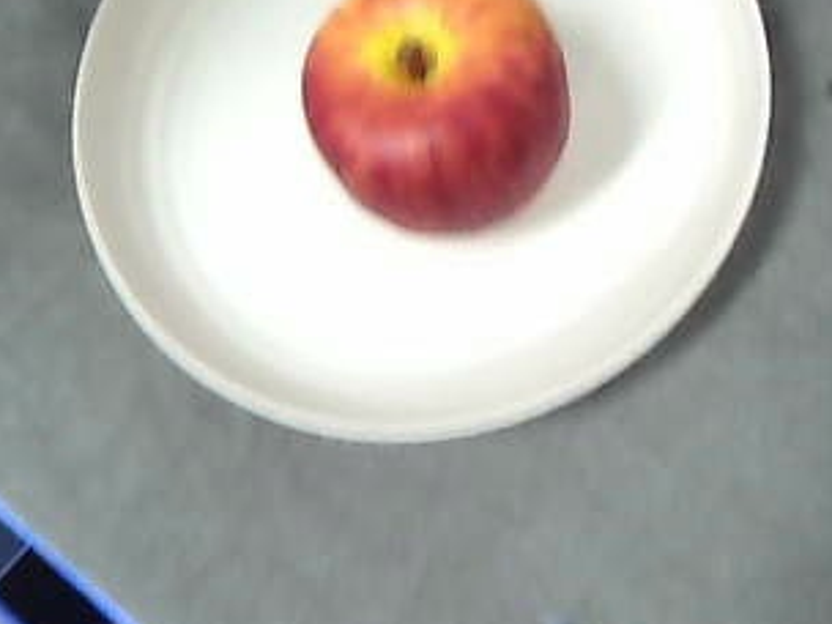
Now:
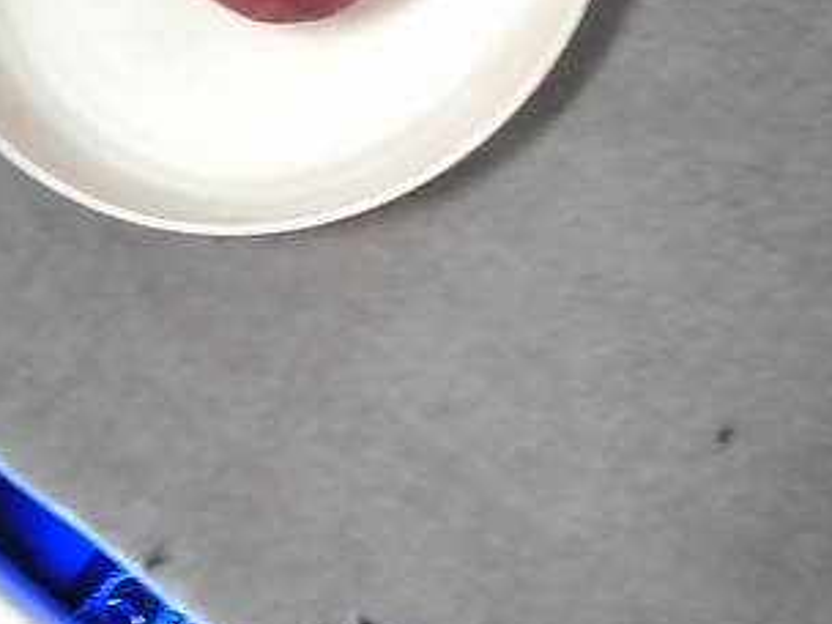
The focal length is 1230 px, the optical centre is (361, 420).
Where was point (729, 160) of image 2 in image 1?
out of view
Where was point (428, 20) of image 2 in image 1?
[579, 234]
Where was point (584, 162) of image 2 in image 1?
[732, 376]
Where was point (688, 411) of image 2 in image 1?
out of view
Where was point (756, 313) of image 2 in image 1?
out of view
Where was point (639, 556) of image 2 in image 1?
out of view
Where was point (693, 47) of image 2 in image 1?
out of view
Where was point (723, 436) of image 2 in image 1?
out of view
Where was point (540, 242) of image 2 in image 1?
[686, 452]
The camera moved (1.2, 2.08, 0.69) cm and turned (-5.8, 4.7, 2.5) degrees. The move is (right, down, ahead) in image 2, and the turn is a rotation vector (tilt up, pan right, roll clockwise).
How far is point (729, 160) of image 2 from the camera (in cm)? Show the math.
Match in image 1: out of view, so can't triangulate
Depth by eye ≈ 34.6 cm
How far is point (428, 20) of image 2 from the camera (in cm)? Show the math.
Match in image 1: (579, 234)
Lens distortion: small
Without the rotation = (579, 234) rotated by (5.8, -4.7, -2.5) degrees = (469, 100)
Parallax in y = 100 - 20 = 80 px
Pixels from centre = 100 - 420 = -320 px
Depth = (focal length × move down - pixels from centre × move ahead) / parallax = (1230 × 2.08 - (-320) × 0.69) / 80 = (2558.4 - (-220.8)) / 80 = 2779.2 / 80 = 34.7 cm
